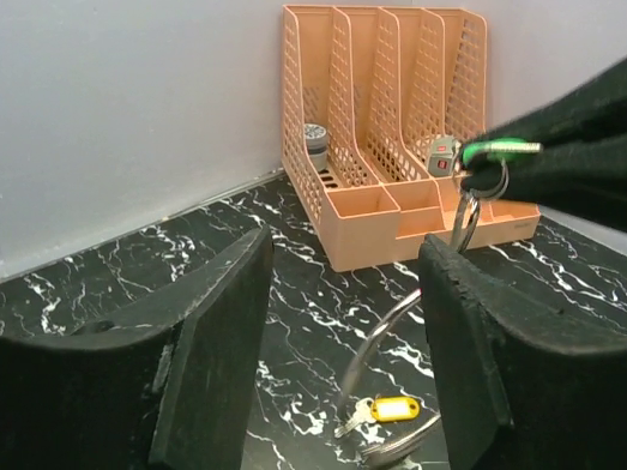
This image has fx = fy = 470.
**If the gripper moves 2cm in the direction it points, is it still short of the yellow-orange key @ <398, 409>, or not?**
Yep

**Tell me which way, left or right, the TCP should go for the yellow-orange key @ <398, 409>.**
Right

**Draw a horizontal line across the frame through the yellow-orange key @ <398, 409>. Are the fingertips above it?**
Yep

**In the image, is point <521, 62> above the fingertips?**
Yep

